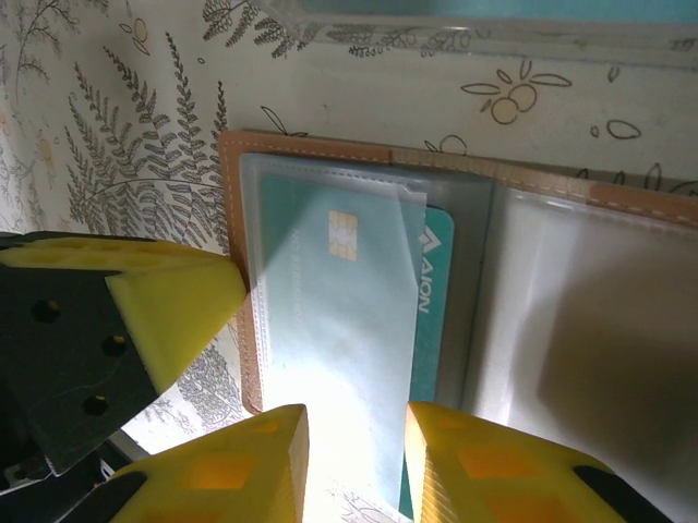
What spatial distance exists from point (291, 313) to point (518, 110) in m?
0.075

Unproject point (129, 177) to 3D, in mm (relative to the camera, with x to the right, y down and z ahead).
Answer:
(-95, -36, 179)

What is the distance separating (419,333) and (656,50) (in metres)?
0.064

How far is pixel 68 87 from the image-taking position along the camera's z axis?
18.9 cm

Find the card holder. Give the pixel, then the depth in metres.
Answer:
[513,294], 0.084 metres

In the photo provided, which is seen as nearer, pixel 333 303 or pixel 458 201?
pixel 458 201

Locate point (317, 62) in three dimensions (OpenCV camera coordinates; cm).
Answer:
(-0.8, -4.9, 10.4)

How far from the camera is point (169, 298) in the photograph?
0.378 ft

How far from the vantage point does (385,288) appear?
0.308ft

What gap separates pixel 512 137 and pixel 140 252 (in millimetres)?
115

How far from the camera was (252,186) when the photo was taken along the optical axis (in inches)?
4.59

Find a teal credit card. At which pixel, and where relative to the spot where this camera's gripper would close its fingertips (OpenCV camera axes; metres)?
(349, 294), offset (-0.002, -0.028, 0.008)

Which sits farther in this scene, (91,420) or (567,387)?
(91,420)

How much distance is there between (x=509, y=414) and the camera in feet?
0.298

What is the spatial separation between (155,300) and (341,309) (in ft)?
0.164

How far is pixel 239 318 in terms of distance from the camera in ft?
0.492

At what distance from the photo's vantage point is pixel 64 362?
106 mm

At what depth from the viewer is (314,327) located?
0.113 m

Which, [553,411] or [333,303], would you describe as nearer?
[553,411]
